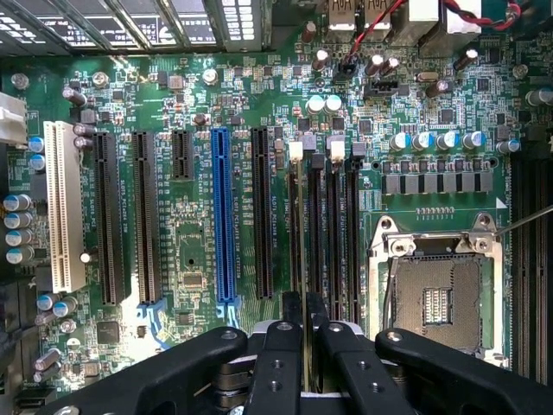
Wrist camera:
1. Distance from the motherboard at x=194, y=217 to point x=62, y=172?
2.7 inches
2. Distance from point x=431, y=267 to point x=468, y=64?
4.4 inches
3. Distance from point x=230, y=148 to point x=369, y=67?
3.4 inches
4. Distance from point x=243, y=180 to point x=429, y=285?
4.7 inches
